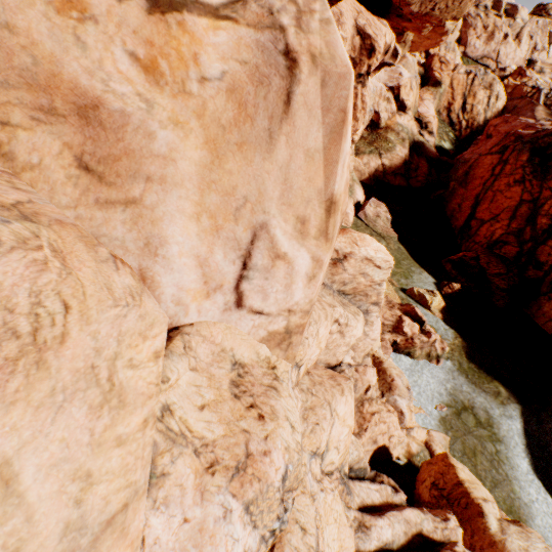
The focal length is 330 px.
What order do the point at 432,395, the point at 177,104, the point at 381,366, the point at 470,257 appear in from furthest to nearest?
the point at 470,257, the point at 432,395, the point at 381,366, the point at 177,104

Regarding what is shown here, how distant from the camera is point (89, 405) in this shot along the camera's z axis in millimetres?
2265

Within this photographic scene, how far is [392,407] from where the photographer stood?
12.1m

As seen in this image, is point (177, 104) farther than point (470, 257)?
No

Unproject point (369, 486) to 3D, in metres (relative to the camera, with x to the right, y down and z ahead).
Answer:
(1.85, 4.13, 6.60)

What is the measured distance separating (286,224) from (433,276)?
2112 cm

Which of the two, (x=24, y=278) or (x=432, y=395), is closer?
(x=24, y=278)

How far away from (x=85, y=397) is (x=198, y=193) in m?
2.45

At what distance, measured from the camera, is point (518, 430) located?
14619 millimetres

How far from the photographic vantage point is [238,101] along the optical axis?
3.79 metres

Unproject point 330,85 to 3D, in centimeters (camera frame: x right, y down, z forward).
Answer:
(66, -231, 381)

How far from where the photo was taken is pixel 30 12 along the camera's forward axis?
3.45m

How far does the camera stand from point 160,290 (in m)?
4.01

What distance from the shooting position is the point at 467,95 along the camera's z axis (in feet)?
133

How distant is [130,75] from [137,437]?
366cm

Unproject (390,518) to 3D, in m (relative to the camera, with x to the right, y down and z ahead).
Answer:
(2.01, 4.20, 5.85)

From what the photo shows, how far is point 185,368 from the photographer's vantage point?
12.2ft

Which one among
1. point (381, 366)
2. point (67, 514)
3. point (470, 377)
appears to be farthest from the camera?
point (470, 377)

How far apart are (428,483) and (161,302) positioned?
10.2m

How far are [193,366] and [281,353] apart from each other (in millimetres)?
1329

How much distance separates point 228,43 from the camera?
3.76 meters

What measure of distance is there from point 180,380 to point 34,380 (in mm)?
1739

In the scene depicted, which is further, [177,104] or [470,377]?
[470,377]
